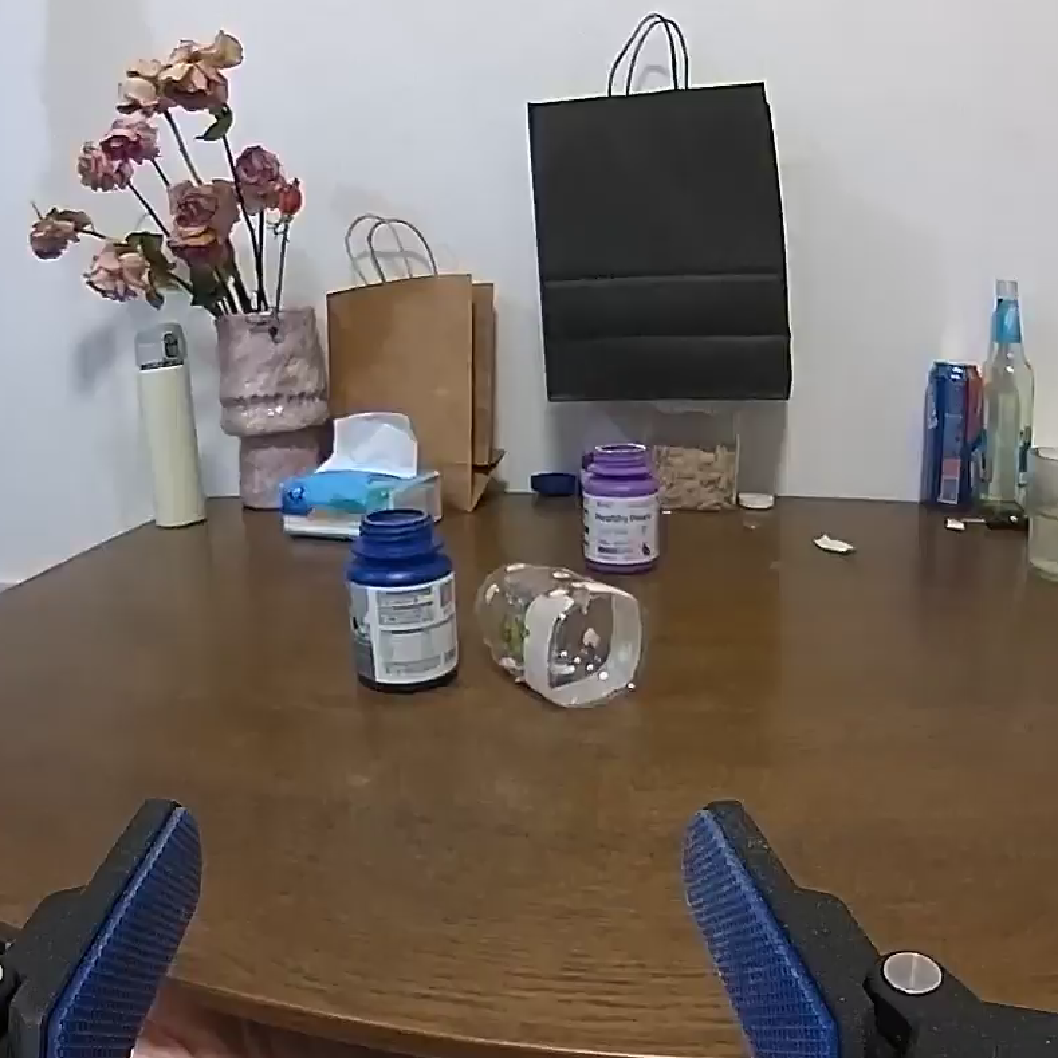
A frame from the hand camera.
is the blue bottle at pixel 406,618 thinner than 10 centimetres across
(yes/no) yes
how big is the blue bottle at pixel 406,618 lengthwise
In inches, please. 4.2 inches
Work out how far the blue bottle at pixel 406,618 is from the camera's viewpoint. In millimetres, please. 461 millimetres
